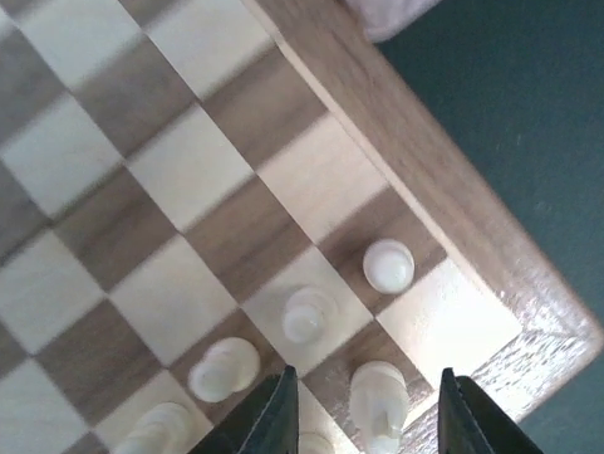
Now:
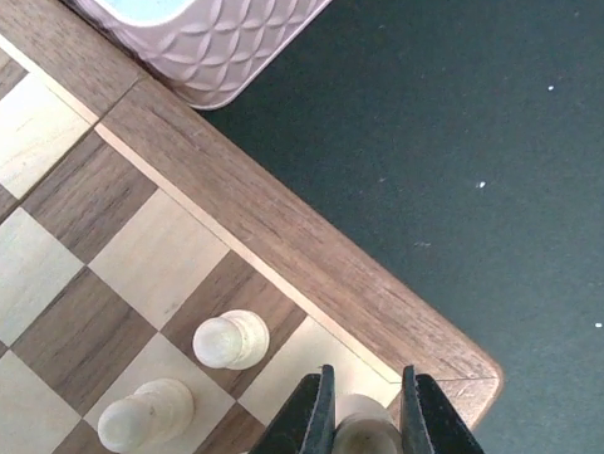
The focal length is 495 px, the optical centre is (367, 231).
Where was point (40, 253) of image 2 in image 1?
[214, 153]
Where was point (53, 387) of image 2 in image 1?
[216, 275]
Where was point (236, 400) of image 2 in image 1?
[374, 317]
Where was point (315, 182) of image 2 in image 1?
[457, 130]
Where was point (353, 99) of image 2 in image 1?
[507, 55]
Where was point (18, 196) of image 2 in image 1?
[198, 94]
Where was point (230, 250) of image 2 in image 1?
[388, 185]
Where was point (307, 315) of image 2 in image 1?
[447, 255]
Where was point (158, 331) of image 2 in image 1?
[314, 245]
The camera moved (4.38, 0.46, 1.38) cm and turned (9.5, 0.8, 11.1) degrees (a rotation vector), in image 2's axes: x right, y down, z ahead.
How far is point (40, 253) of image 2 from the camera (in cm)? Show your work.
In image 1: (214, 153)
Lens distortion: small
With the camera's turn undone = (214, 153) rotated by (-9.5, -0.8, -11.1) degrees = (203, 266)
Parallax in x = 203 - 40 = 163 px
Pixels from centre = 203 - 367 = -164 px
Depth = (focal length · move right - pixels from centre · move ahead) / parallax = (495 · 4.38 - (-164) · 1.38) / 163 = (2168.1 - (-226.32)) / 163 = 2394.42 / 163 = 14.7 cm
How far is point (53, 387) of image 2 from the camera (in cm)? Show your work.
In image 1: (216, 275)
Lens distortion: small
With the camera's turn undone = (216, 275) rotated by (-9.5, -0.8, -11.1) degrees = (223, 390)
Parallax in x = 223 - 53 = 170 px
Pixels from centre = 223 - 367 = -144 px
Depth = (focal length · move right - pixels from centre · move ahead) / parallax = (495 · 4.38 - (-144) · 1.38) / 170 = (2168.1 - (-198.72)) / 170 = 2366.82 / 170 = 13.9 cm
